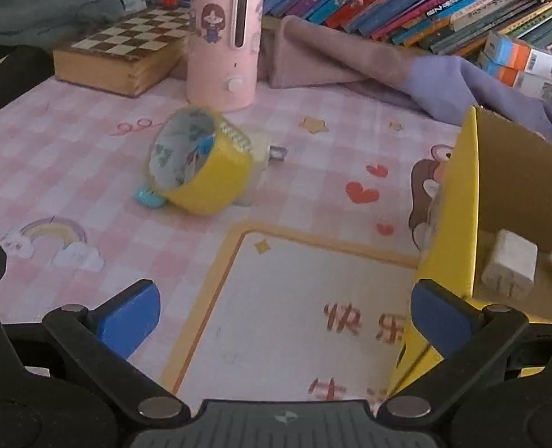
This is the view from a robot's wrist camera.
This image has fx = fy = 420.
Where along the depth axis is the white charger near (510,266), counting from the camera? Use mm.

The camera is 313 millimeters from the white charger near (510,266).

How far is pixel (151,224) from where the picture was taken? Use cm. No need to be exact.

About 35 centimeters from the camera.

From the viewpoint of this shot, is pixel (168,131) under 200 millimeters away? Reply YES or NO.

NO

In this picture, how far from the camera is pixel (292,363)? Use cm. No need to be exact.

I'd estimate 27 centimeters.

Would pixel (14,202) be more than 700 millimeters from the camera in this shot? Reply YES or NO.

NO

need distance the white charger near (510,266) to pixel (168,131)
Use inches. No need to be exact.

Best guess: 13 inches.

